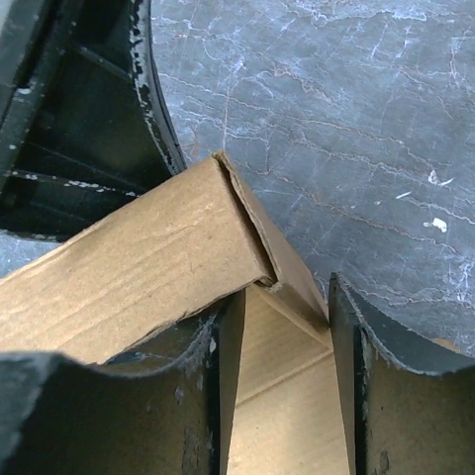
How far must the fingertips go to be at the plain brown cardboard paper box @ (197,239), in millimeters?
52 mm
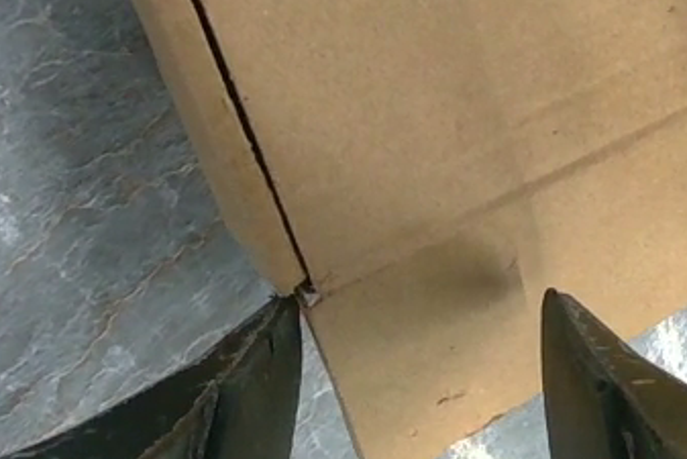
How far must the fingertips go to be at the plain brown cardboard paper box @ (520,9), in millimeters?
59 mm
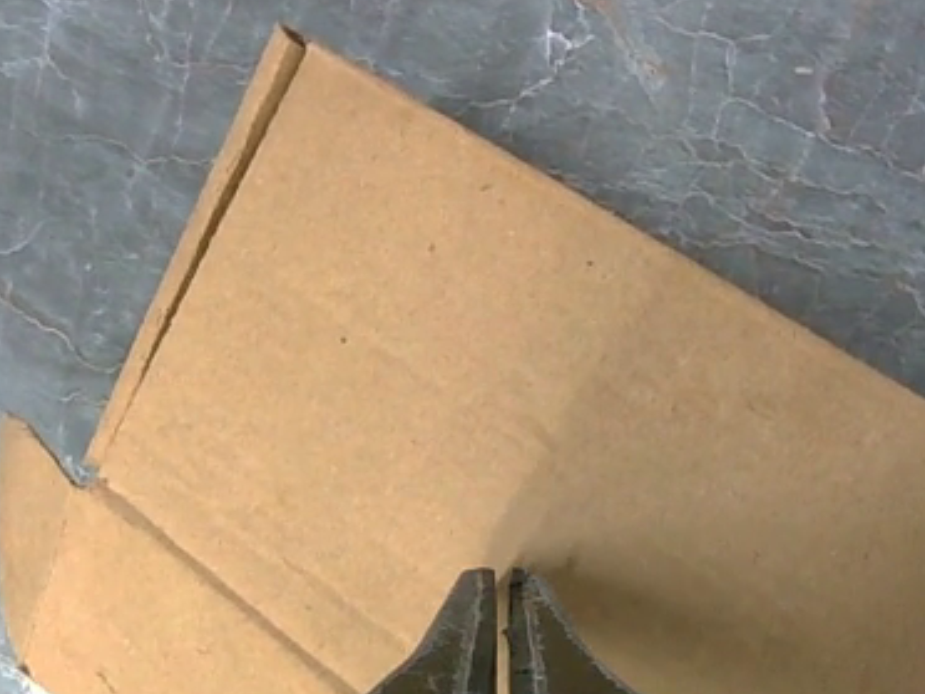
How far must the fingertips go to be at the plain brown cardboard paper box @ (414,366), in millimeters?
40 mm
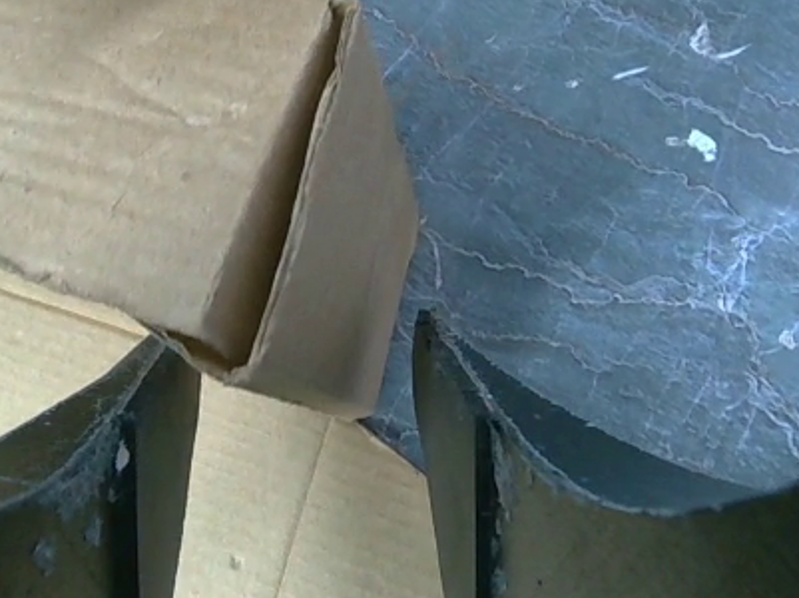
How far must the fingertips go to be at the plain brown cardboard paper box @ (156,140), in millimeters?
61 mm
